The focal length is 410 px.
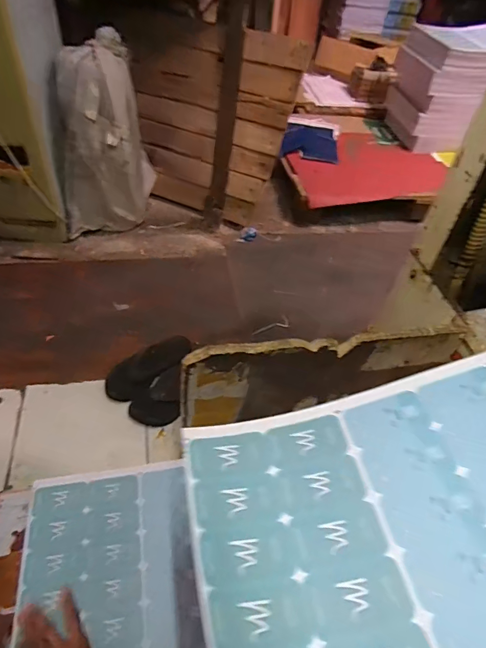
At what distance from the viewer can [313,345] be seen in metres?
0.681

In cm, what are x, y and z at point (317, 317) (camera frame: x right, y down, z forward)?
(24.4, -2.0, 134.8)

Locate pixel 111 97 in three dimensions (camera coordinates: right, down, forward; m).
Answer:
(-0.397, -0.683, 1.260)

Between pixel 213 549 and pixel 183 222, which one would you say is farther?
pixel 183 222

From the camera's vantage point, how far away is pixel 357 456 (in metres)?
0.475

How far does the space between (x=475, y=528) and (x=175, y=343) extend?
2.784 ft

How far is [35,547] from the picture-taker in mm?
719

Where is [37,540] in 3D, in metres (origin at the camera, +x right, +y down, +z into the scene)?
(-0.365, 0.385, 0.725)

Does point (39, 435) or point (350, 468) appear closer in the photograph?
point (350, 468)

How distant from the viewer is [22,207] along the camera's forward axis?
141.6 centimetres

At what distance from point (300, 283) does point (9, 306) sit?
3.651ft

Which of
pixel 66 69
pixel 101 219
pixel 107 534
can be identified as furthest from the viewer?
pixel 101 219

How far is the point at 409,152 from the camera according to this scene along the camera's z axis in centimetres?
214.4

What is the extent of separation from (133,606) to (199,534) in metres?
0.390

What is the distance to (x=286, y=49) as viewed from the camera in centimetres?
144.8

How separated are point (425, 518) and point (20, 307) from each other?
1622 millimetres

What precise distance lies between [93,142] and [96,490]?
1.071 metres

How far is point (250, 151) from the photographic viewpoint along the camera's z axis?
62.21 inches

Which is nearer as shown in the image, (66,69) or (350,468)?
(350,468)

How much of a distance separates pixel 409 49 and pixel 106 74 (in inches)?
60.32

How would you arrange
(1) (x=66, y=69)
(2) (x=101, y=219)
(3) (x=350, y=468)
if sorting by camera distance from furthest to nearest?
(2) (x=101, y=219) > (1) (x=66, y=69) > (3) (x=350, y=468)

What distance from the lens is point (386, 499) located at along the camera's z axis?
0.436 m

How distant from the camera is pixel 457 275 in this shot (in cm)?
85.5
